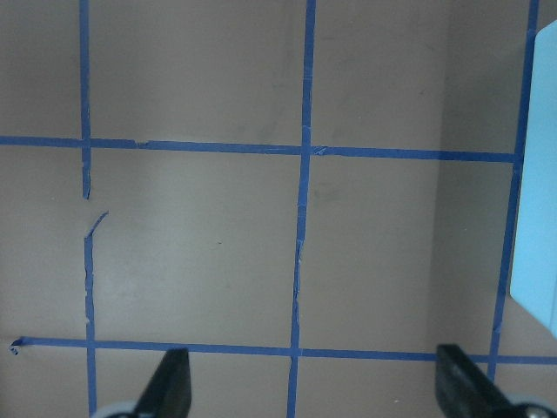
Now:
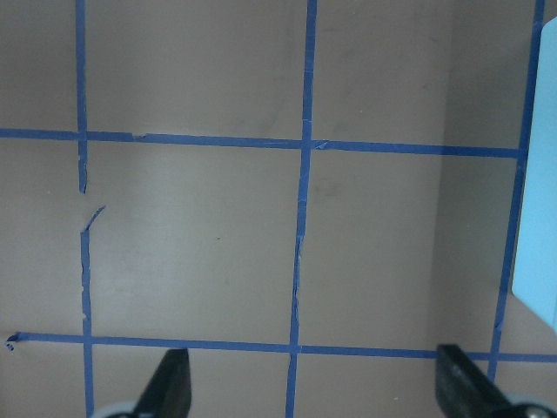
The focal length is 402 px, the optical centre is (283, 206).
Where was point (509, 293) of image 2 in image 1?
[507, 295]
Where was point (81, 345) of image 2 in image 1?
[84, 349]
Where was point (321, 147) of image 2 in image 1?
[320, 153]
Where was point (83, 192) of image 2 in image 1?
[86, 198]
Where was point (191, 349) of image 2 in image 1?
[192, 353]
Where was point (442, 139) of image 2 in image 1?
[439, 145]
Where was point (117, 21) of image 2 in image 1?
[121, 31]
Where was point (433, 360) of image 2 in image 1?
[433, 363]
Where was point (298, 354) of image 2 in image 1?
[299, 358]
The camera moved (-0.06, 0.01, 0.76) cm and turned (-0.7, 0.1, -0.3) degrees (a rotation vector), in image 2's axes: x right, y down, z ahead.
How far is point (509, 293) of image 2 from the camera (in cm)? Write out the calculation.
In image 1: (507, 295)
Lens distortion: small
Without the rotation = (507, 295) rotated by (0.7, -0.1, 0.3) degrees = (505, 291)
Shift in x = 505 - 509 = -4 px, too small to triangulate
Estimated depth ~ 47.0 cm
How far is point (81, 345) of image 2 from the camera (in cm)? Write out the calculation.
In image 1: (84, 349)
Lens distortion: small
Without the rotation = (84, 349) rotated by (0.7, -0.1, 0.3) degrees = (83, 343)
Shift in x = 83 - 81 = 2 px, too small to triangulate
Estimated depth ~ 48.4 cm
